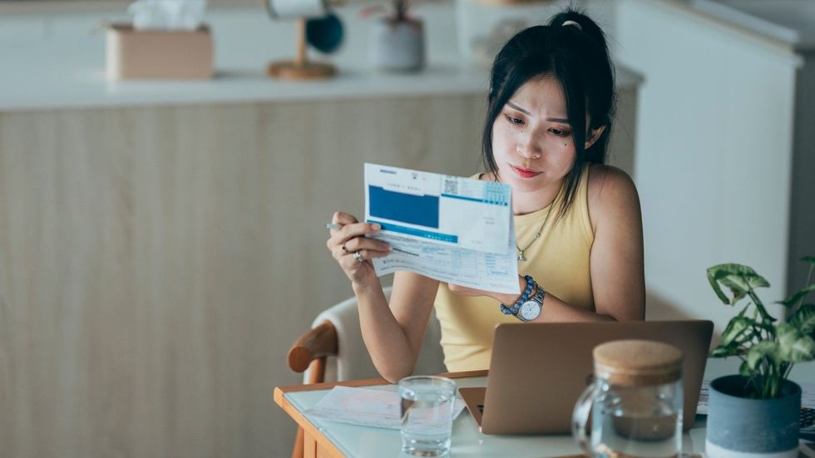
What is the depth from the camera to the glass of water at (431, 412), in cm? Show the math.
Edge pixels: (427, 375), (427, 457)
Real size across the view ≈ 10.7 cm
Size in the image = 457 - 375 = 82 px
Focal length ≈ 1980 px
Depth = focal length * real size / size in the image = 1980 * 10.7 / 82 = 258.4 cm
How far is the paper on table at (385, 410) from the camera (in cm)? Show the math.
Edge pixels: (318, 401), (458, 415)
Real size across the view ≈ 19.3 cm
Size in the image = sqrt((458 - 318)^2 + (415 - 401)^2) = 141 px
Depth = focal length * real size / size in the image = 1980 * 19.3 / 141 = 271.0 cm
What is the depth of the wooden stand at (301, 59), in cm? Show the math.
Edge pixels: (266, 69), (336, 69)
Real size across the view ≈ 14.8 cm
Size in the image = 336 - 266 = 70 px
Depth = focal length * real size / size in the image = 1980 * 14.8 / 70 = 418.6 cm
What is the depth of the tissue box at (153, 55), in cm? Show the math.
Edge pixels: (105, 51), (214, 51)
Real size across the view ≈ 22.1 cm
Size in the image = 214 - 105 = 109 px
Depth = focal length * real size / size in the image = 1980 * 22.1 / 109 = 401.4 cm
